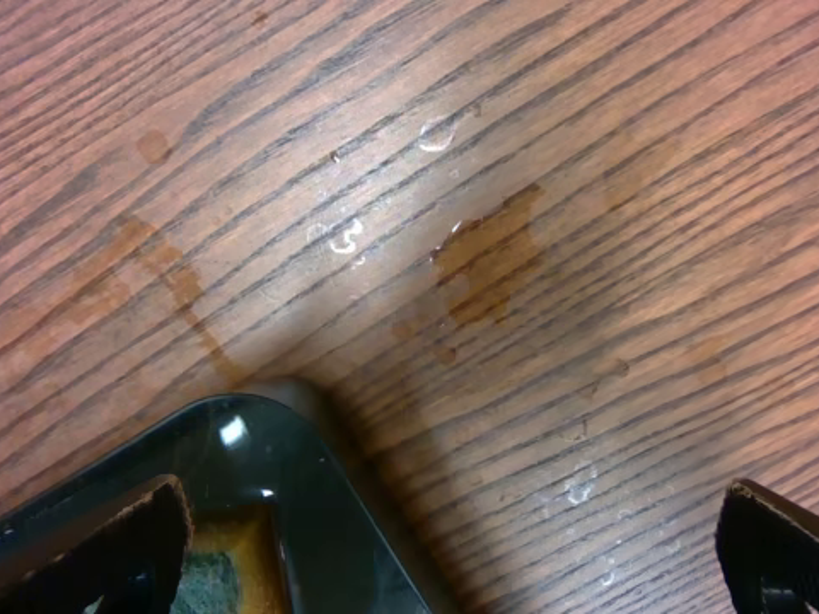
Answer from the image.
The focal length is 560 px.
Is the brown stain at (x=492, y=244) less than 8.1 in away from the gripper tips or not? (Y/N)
Y
